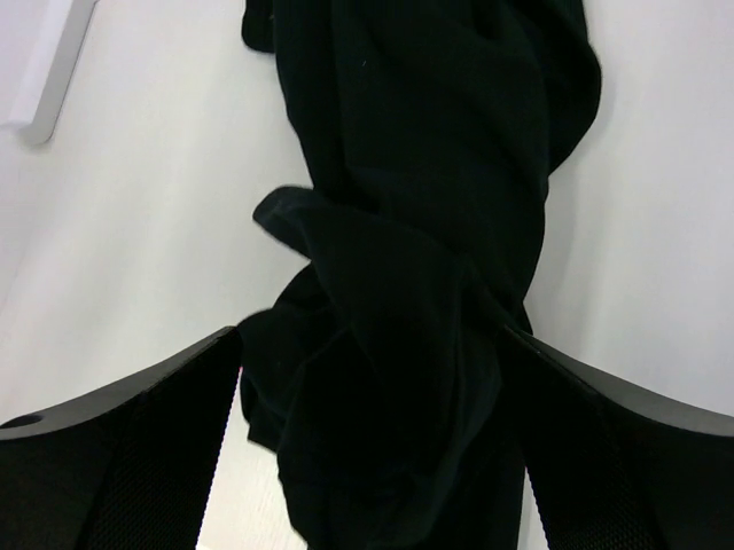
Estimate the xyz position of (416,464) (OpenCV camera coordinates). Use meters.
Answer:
(0.014, 0.059, 0.142)

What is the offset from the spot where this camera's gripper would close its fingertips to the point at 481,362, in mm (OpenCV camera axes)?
(48, 16, 40)

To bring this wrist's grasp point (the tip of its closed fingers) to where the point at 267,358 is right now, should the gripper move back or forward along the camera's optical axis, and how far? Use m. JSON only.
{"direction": "forward", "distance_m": 0.071}

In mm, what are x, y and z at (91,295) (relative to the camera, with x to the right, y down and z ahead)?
(-229, 12, 363)

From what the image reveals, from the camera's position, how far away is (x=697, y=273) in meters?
0.257

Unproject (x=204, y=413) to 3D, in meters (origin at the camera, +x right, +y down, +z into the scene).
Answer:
(-0.044, 0.035, 0.117)

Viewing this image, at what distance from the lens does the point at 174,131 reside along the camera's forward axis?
1.221ft

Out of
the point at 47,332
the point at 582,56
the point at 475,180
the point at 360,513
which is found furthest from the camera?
the point at 47,332

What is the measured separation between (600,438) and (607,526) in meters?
0.016

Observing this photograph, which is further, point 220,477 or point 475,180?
point 220,477

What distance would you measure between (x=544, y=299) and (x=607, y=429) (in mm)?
206

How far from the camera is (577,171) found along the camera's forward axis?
0.285m

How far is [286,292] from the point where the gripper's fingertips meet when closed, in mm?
162

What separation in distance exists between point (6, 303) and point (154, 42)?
26.2 cm

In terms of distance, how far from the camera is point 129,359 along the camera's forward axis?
34.3cm

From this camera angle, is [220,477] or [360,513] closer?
[360,513]

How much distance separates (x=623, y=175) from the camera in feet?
0.910

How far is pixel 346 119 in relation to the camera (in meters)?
0.229

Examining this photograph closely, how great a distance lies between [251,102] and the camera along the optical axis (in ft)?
1.175

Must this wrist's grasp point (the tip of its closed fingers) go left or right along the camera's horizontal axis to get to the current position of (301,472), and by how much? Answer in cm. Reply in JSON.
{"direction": "left", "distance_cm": 2.4}

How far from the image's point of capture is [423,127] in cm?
22.9

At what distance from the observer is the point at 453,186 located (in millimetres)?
206

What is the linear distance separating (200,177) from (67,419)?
312mm

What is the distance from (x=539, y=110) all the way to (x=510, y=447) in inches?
7.44

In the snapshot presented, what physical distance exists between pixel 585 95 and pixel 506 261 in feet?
0.414

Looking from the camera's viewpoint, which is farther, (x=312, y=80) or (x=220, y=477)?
(x=220, y=477)

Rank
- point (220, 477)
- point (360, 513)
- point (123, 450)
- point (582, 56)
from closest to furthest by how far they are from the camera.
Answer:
point (123, 450) → point (360, 513) → point (582, 56) → point (220, 477)
